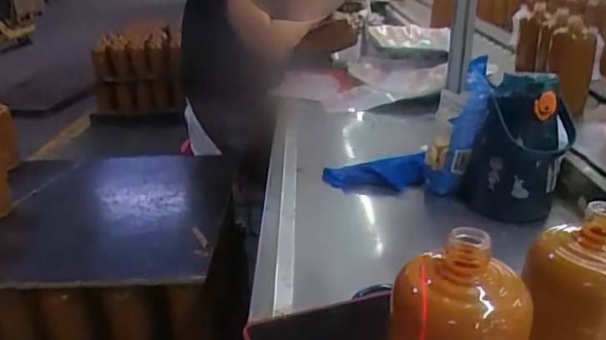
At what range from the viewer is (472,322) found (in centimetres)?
31.9

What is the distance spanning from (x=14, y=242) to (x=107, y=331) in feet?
1.079

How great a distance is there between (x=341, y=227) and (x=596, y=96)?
712 millimetres

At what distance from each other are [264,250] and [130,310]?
0.282 m

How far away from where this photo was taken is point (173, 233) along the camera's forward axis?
3.747 feet

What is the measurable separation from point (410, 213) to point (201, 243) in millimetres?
419

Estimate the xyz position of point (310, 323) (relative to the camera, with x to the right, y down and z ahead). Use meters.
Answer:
(0.007, 0.159, 0.583)

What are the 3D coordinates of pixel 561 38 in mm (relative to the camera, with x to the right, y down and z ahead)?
(578, -294, 1261)

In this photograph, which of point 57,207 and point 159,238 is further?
point 57,207

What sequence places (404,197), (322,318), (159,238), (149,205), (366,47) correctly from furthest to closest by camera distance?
1. (366,47)
2. (149,205)
3. (159,238)
4. (404,197)
5. (322,318)

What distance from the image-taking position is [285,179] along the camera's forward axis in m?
0.850

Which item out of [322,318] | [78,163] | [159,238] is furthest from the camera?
[78,163]

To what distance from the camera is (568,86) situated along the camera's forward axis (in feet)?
4.073

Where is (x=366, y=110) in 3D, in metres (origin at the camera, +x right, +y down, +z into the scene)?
(0.145, -0.136, 1.283)

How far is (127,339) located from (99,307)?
8.3 cm

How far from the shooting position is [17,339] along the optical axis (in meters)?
1.041

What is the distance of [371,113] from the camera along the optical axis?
4.248 feet

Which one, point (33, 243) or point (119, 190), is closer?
point (33, 243)

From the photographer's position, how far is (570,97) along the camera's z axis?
1212mm

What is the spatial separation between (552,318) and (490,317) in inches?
3.78

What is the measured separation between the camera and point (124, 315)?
3.330 ft

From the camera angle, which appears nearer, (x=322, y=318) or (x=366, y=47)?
(x=322, y=318)

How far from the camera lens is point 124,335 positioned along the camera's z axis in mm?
1033
